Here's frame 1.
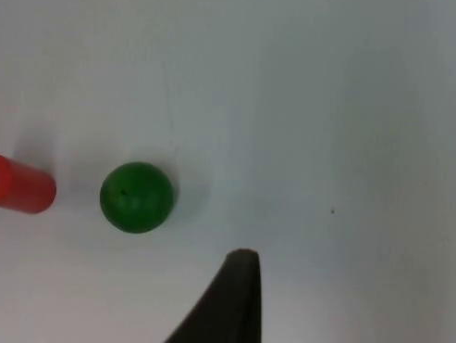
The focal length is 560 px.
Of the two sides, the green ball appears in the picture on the left.
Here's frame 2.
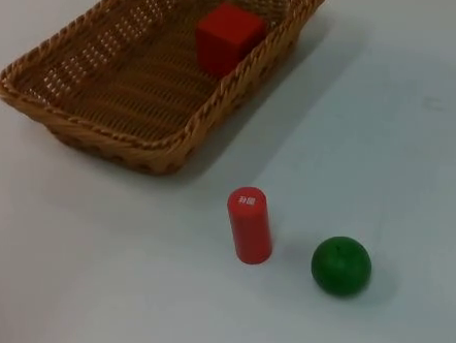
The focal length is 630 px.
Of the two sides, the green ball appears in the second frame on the right.
